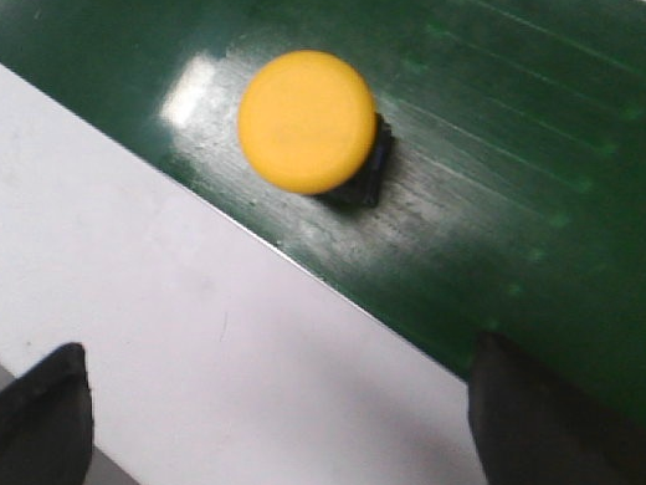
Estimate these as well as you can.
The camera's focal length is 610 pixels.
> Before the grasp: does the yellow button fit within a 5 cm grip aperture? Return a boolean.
true
